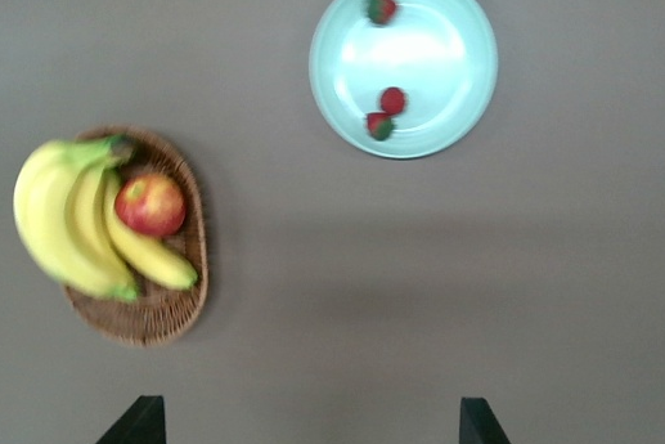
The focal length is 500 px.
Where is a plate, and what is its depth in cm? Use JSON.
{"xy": [439, 46], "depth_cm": 54.4}
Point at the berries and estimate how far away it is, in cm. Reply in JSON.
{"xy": [378, 125], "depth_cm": 55.2}
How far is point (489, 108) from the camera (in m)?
0.56
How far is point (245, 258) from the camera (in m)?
0.63
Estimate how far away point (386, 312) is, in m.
0.62
